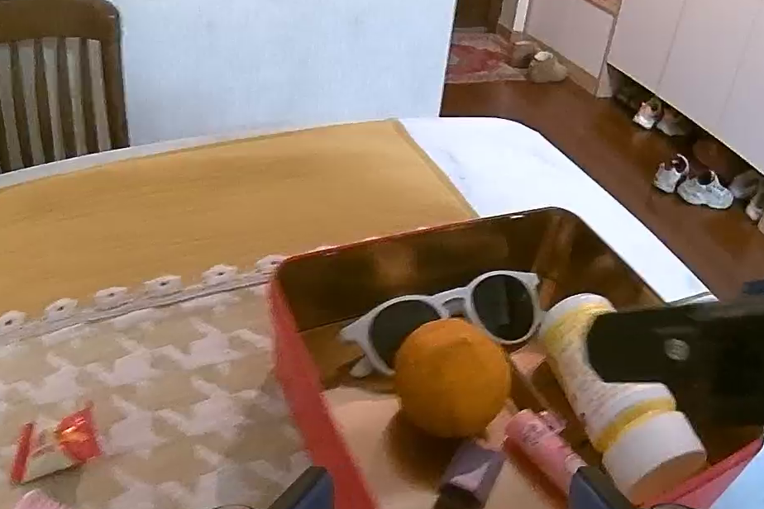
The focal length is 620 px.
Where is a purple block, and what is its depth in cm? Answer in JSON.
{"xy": [469, 483], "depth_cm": 25.6}
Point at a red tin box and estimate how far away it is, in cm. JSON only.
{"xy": [326, 443], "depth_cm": 24.2}
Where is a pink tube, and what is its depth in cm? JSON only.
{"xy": [542, 443], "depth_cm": 28.2}
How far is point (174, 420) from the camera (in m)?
0.284
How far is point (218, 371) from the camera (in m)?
0.311
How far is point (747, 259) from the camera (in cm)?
182.4
